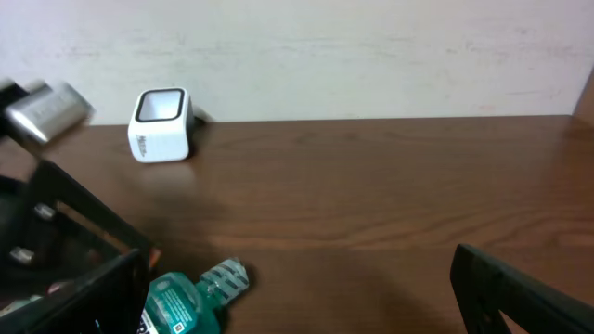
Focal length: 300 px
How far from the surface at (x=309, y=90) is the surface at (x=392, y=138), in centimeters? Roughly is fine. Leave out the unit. 17
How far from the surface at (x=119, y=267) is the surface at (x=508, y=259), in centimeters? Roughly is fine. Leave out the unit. 34
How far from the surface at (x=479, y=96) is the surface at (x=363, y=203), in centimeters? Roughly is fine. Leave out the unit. 36
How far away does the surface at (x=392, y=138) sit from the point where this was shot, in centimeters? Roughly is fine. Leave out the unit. 52
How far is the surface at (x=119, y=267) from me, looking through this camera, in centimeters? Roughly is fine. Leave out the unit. 8
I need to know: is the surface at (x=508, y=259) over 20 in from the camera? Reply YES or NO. NO
